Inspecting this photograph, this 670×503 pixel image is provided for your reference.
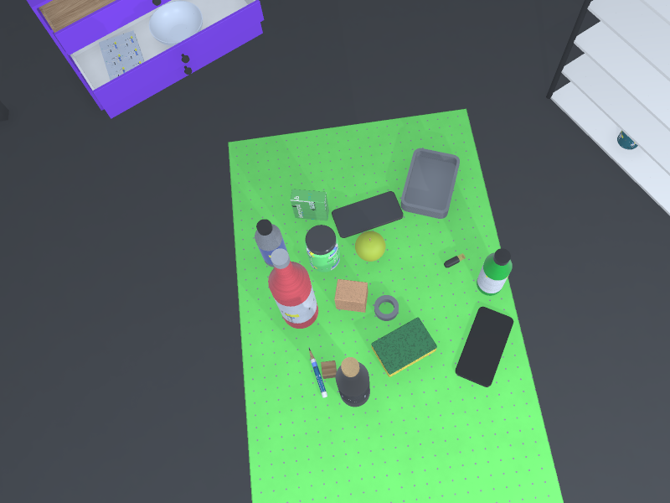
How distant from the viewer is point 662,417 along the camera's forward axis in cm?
184.2

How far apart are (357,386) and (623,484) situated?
3.662ft

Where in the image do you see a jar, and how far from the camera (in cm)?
(322, 248), 125.7 cm

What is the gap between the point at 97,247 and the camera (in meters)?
2.17

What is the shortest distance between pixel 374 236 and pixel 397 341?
0.22 metres

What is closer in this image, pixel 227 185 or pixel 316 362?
pixel 316 362

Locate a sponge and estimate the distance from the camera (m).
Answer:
(404, 346), 1.249 m

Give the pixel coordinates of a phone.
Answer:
[367, 214]

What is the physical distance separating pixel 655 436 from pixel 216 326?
1355 mm

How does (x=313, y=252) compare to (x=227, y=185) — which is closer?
(x=313, y=252)

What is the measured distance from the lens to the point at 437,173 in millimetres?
1425

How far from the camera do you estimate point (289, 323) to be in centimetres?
128.8

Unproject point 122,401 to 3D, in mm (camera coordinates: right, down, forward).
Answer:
(-659, 467, 1960)

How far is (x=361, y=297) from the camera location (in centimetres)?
125.9

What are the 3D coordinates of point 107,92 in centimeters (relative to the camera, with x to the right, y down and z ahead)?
(-74.8, -52.2, 207.8)

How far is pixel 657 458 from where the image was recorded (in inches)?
70.85

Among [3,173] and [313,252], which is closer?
[313,252]

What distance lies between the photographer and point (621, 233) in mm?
2070

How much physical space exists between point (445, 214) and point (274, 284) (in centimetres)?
44.9

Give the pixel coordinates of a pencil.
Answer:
(317, 375)

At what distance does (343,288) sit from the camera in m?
1.27
